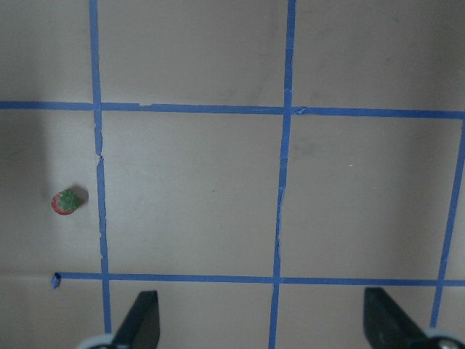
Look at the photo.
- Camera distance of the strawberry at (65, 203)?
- 42.8 centimetres
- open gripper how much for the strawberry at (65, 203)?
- 3.1 centimetres
